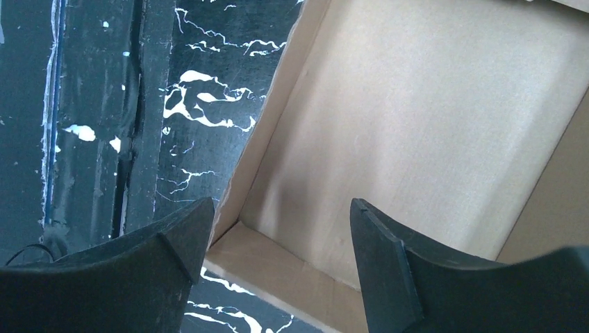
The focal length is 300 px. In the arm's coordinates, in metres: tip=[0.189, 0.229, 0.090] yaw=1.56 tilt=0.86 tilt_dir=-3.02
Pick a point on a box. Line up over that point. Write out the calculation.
Box: at (428, 90)
Spot straight below the gripper: (297, 191)
Error right in the picture ≈ 0.091 m
Error up in the picture ≈ 0.070 m
Picture right, in the arm's axes = (cos(yaw), sin(yaw)) = (cos(1.56), sin(1.56)) = (0.011, 1.000)
Picture up, in the arm's axes = (-sin(yaw), cos(yaw)) = (-1.000, 0.011)
Move = error right × picture right + error up × picture up = 0.091 × (0.011, 1.000) + 0.070 × (-1.000, 0.011) = (-0.069, 0.092) m
Target = tip + move = (0.189, 0.229) + (-0.069, 0.092) = (0.120, 0.321) m
Length of the move = √((-0.069)² + 0.092²) = 0.115 m
Lined up before moving (within 0.02 m)? 0.115 ≥ 0.02, so no
